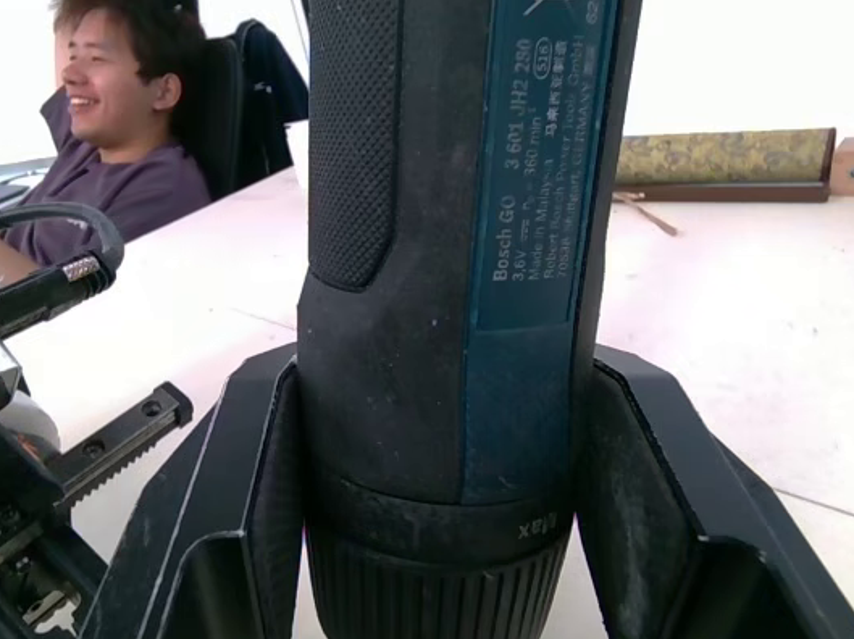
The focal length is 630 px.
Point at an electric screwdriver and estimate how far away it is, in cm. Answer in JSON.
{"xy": [470, 78], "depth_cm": 5.9}
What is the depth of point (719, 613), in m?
0.06
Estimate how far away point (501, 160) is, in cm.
6.1
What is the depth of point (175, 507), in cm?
6.2
